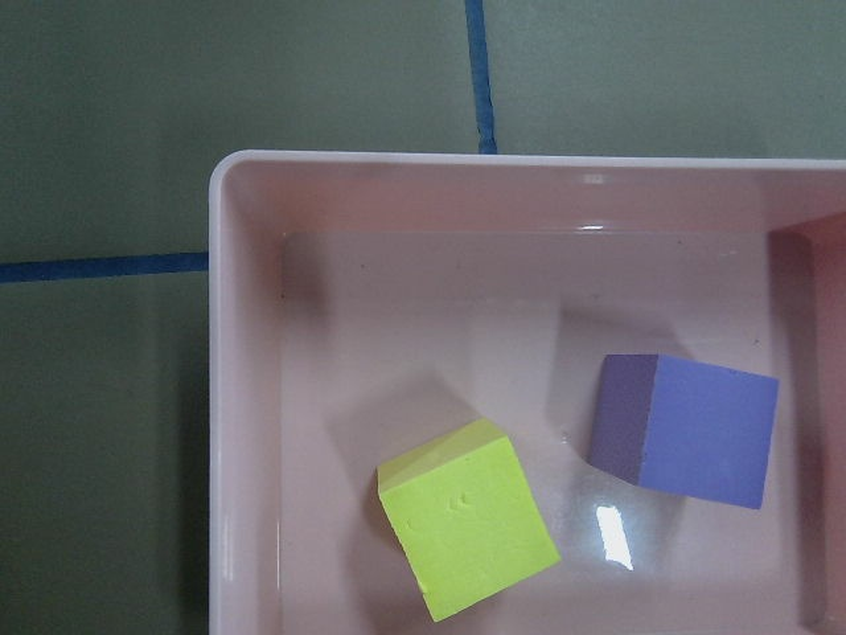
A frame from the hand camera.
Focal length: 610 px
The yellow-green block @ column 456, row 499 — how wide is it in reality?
6.2 cm
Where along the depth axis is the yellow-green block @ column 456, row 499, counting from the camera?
27.5 cm
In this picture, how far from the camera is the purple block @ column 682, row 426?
28.4 cm
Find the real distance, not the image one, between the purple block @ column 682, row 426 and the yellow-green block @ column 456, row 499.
11.0 cm
